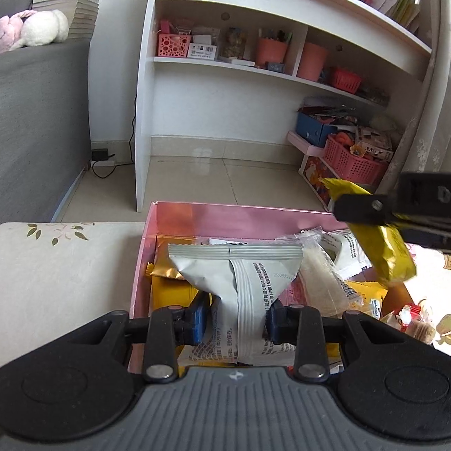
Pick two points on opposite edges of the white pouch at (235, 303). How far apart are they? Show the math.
Real size ≈ 6.1 cm
Endpoints: (235, 245), (235, 362)
Apparent size = 362 - 245 = 117 px
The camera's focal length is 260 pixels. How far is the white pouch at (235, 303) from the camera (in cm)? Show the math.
Depth = focal length × real size / apparent size = 260 × 6.1 / 117 = 13.6 cm
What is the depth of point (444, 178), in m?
0.077
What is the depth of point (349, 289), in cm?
18.9
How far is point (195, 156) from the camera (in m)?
1.113
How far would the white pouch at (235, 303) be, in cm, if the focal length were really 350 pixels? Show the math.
Depth = focal length × real size / apparent size = 350 × 6.1 / 117 = 18.2 cm
